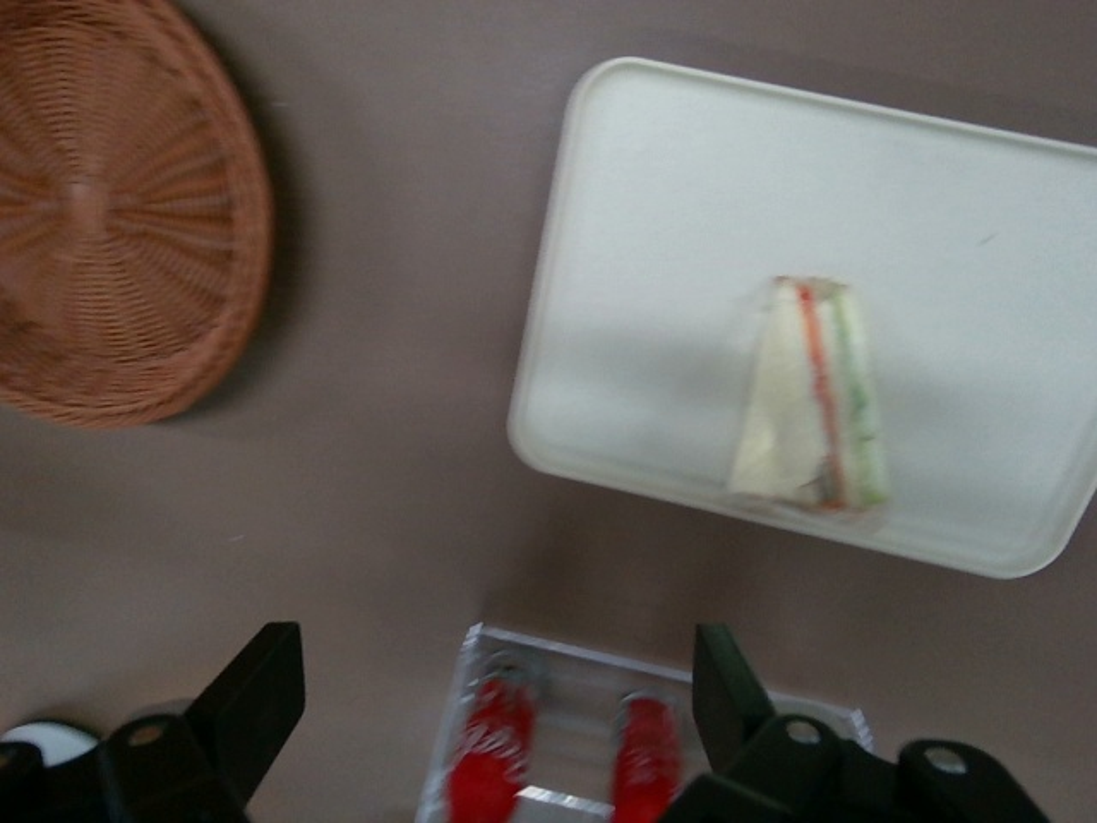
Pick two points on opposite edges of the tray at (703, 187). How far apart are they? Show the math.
True size ≈ 27.0 cm
Edge pixels: (786, 527), (870, 104)
Size in the image = sqrt((870 - 786)^2 + (527 - 104)^2) = 431 px
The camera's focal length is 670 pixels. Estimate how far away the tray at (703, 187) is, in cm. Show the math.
Depth = focal length * true size / size in the image = 670 * 27.0 / 431 = 42.0 cm
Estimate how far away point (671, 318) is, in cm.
43.2
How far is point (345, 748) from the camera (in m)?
0.589
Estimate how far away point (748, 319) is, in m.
0.425
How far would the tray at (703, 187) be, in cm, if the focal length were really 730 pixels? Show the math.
Depth = focal length * true size / size in the image = 730 * 27.0 / 431 = 45.7 cm
